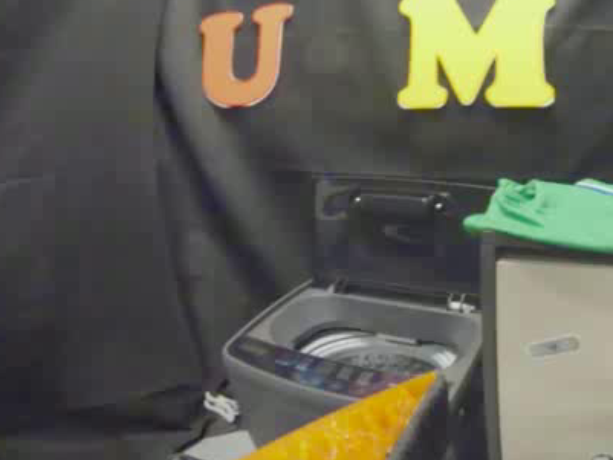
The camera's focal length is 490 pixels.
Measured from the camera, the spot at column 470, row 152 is 105.5 centimetres away.
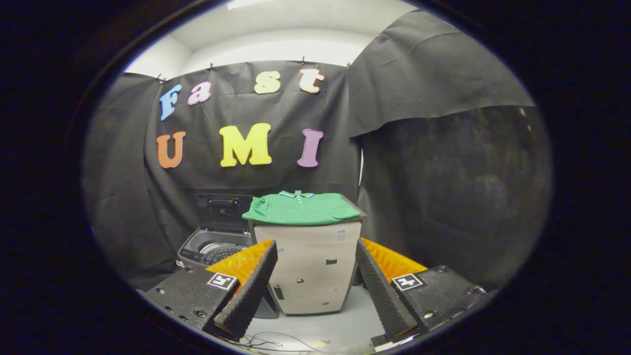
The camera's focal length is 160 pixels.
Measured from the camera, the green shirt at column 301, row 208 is 54.7 centimetres away.
